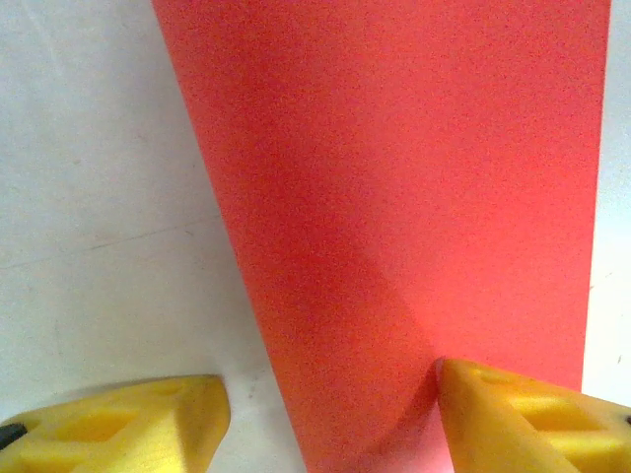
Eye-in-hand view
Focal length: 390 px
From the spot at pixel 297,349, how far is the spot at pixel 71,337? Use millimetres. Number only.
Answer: 47
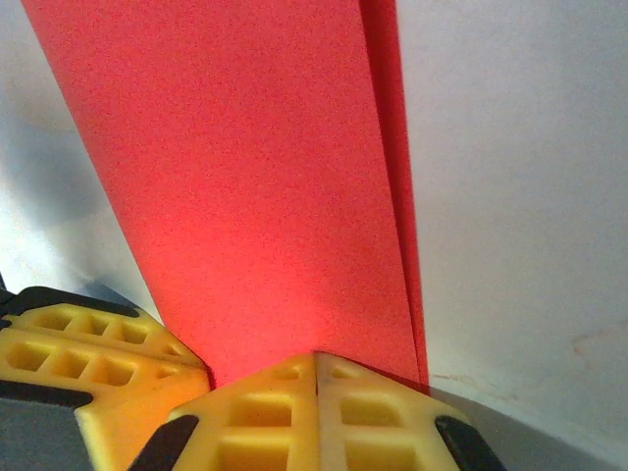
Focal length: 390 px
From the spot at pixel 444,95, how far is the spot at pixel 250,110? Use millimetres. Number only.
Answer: 37
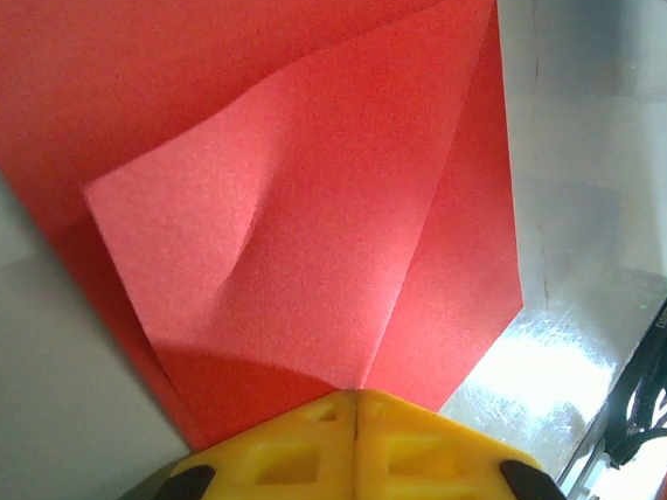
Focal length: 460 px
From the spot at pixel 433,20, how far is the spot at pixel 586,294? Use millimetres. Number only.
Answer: 151
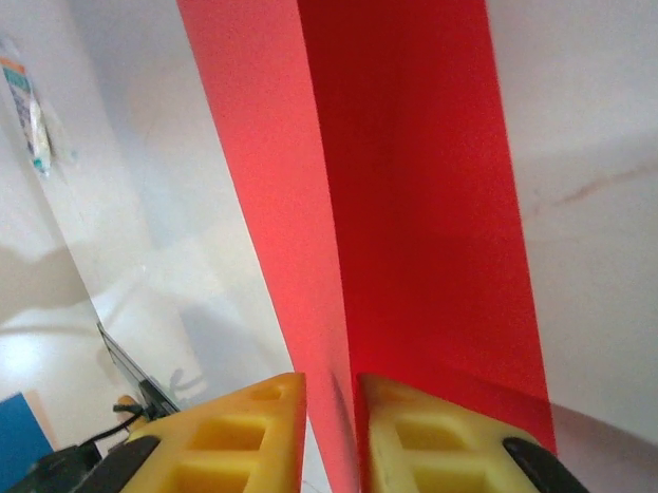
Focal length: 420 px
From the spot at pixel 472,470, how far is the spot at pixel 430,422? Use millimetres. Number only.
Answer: 13
